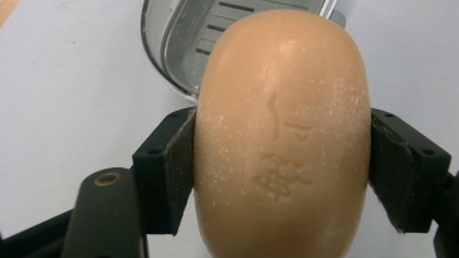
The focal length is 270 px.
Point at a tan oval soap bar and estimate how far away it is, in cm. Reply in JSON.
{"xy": [282, 126], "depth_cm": 7.9}
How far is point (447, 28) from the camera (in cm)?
18.6
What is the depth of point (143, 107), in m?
0.188
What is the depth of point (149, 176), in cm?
7.3
